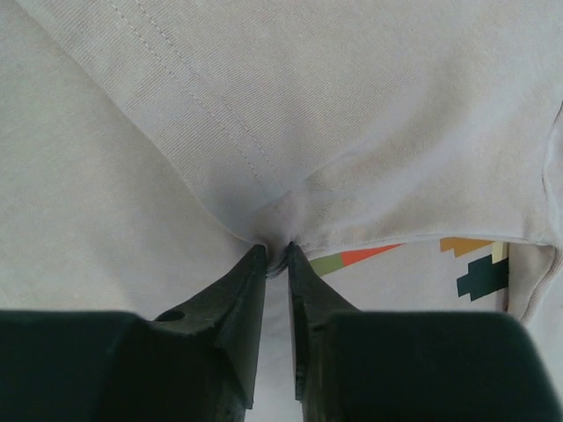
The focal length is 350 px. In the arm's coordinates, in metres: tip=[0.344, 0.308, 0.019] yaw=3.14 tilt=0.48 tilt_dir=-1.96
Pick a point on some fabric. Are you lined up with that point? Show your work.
Fabric: pixel (179, 132)
Going straight down, the gripper lands at: (276, 251)
Gap right in the picture ~ -0.033 m
Gap up in the picture ~ 0.053 m
Picture right, in the arm's axes = (cos(yaw), sin(yaw)) = (cos(3.14), sin(3.14)) = (-1.000, 0.002)
Picture up, in the arm's axes = (-sin(yaw), cos(yaw)) = (-0.002, -1.000)
Move = gap right * picture right + gap up * picture up = -0.033 * (-1.000, 0.002) + 0.053 * (-0.002, -1.000) = (0.033, -0.053) m
Target = tip + move = (0.344, 0.308) + (0.033, -0.053) = (0.377, 0.255) m
Distance to move = sqrt(0.033**2 + (-0.053)**2) = 0.062 m
Lined up (within 0.02 m)? 0.062 >= 0.02, so no
